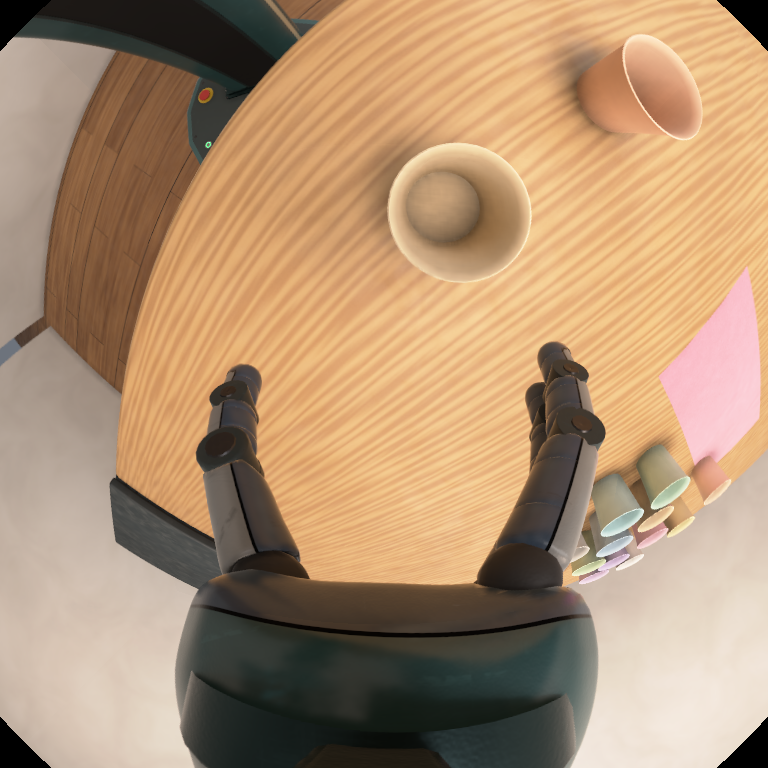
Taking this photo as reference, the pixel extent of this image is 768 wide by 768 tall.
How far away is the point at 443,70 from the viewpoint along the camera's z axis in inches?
5.91

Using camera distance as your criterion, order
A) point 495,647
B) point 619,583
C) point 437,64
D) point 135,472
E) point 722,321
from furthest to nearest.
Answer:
point 619,583 > point 135,472 > point 722,321 > point 437,64 > point 495,647

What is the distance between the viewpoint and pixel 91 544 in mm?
834

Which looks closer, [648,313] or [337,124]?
[337,124]

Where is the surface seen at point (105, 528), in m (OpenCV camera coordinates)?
(-1.375, 0.714, 0.942)

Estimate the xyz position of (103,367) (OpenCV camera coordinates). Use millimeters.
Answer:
(-1684, -99, 1291)

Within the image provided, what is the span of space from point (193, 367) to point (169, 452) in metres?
0.231

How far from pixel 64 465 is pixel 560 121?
6.736 ft

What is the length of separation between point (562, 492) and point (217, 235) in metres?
0.319

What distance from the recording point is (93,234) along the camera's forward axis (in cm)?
84.3

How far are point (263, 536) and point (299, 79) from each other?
1.005 ft

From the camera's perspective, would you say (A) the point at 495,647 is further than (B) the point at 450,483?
No

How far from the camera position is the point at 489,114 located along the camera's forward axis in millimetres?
171

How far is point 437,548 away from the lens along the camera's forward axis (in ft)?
1.874

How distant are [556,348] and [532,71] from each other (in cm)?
26.1

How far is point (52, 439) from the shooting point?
91.1cm

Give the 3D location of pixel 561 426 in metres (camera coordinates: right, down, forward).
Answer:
(0.044, 0.011, 0.067)

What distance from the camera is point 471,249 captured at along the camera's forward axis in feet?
0.682

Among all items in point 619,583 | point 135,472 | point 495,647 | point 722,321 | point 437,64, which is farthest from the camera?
point 619,583

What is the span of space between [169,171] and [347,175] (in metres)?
1.119

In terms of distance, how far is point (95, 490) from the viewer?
39.46 inches

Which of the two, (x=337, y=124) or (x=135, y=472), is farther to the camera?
(x=135, y=472)

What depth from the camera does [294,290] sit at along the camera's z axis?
0.902 ft
